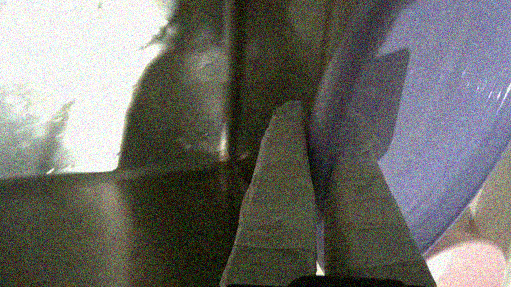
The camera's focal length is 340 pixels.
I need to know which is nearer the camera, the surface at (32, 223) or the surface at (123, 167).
the surface at (32, 223)

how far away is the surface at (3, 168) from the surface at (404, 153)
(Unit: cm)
41.2 centimeters

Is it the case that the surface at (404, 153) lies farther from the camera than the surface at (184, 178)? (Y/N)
N

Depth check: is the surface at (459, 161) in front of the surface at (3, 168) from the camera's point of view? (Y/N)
Y

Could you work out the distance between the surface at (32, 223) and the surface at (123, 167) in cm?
10.3 centimeters

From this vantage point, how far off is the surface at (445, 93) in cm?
18.3 centimeters

